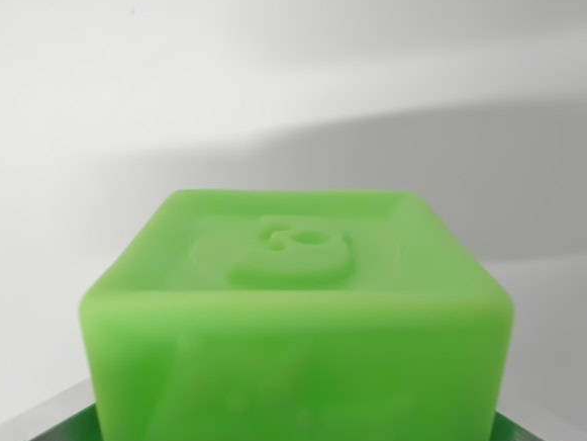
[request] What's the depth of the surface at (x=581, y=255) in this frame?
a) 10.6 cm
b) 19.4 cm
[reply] b)
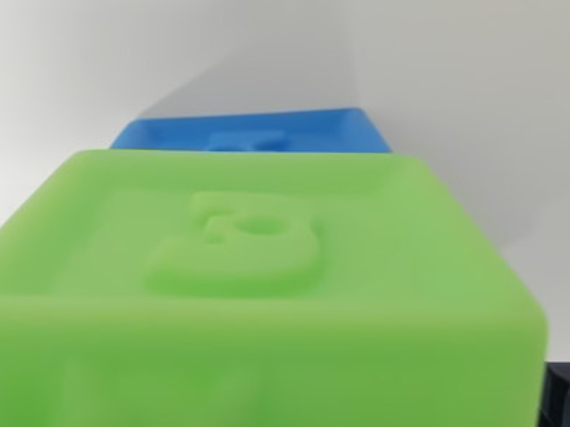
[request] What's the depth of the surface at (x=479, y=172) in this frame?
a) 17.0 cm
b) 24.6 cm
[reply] a)
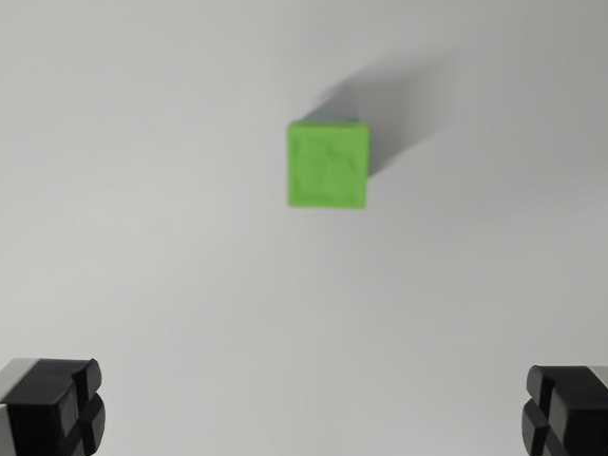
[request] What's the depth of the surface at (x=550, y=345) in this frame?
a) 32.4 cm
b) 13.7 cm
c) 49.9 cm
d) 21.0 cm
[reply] c)
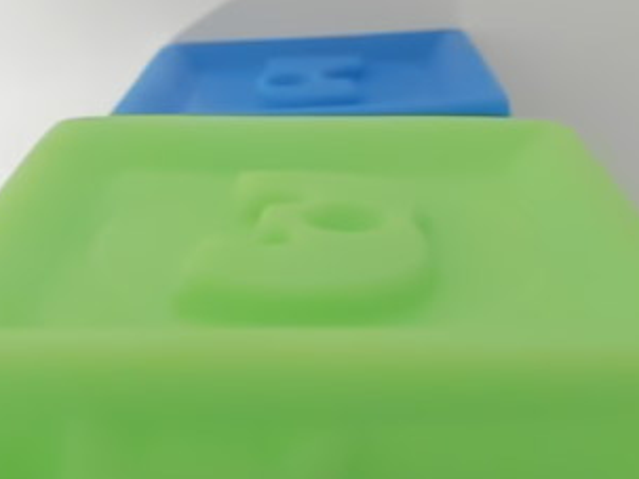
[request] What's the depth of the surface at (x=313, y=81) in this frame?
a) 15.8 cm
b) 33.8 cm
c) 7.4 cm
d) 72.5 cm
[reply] a)
